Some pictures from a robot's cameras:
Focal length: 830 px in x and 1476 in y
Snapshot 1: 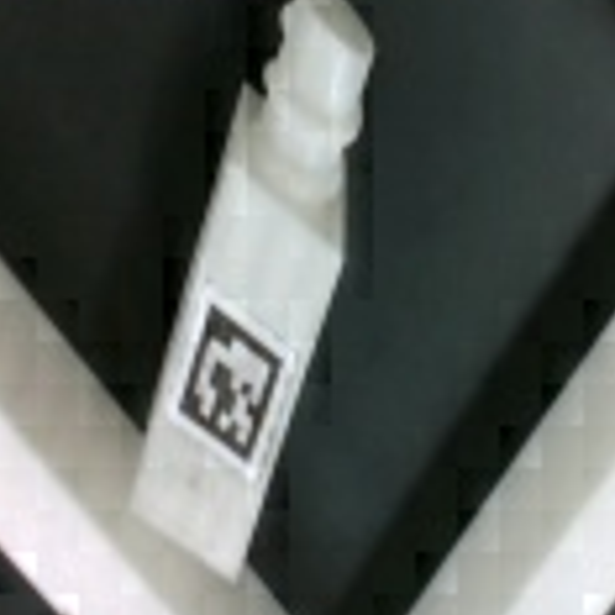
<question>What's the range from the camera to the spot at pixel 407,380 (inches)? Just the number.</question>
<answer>9.4</answer>
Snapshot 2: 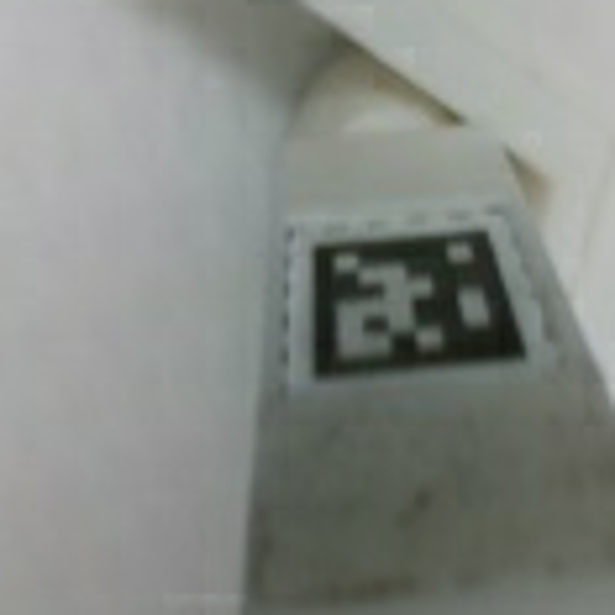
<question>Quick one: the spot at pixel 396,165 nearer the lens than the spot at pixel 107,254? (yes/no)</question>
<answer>yes</answer>
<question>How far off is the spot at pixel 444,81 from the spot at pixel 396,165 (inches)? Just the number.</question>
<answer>0.4</answer>
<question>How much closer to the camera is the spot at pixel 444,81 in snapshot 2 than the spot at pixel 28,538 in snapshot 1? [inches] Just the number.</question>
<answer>4.5</answer>
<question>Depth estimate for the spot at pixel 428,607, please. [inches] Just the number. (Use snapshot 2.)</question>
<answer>2.4</answer>
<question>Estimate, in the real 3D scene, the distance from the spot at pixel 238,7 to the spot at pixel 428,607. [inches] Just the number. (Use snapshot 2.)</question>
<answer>3.4</answer>
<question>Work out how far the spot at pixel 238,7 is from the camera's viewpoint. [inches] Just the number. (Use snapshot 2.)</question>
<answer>5.3</answer>
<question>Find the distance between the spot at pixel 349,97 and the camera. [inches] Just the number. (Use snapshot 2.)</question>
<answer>4.8</answer>
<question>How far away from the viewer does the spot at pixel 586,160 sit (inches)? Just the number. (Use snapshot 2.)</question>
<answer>4.5</answer>
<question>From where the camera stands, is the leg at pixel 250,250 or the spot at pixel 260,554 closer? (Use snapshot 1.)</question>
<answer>leg at pixel 250,250</answer>
